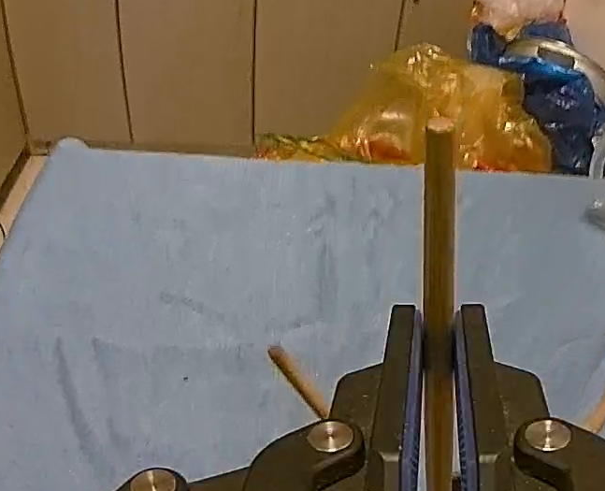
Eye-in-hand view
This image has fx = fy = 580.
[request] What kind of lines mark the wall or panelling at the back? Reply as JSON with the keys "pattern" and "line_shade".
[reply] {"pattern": "roughly vertical lines", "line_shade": "dark"}
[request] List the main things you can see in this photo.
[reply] Gripper, wooden sticks, blue cloth, plastic bags, panelled wall
[request] I want to know how far the round wooden chopstick at pixel (439, 261) is from the camera. Use centimetres. Reply in plain English.
[reply] Maybe 11 centimeters.
[request] Camera-to-point at (99, 395) range, in centimetres? Reply in plain English.
[reply] The camera is 37 centimeters from the point at (99, 395).
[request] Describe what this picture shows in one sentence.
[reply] A black two-fingered gripper holds a wooden stick upright over a surface covered with light blue cloth, with another stick lying on the cloth and yellow and blue plastic bags behind.
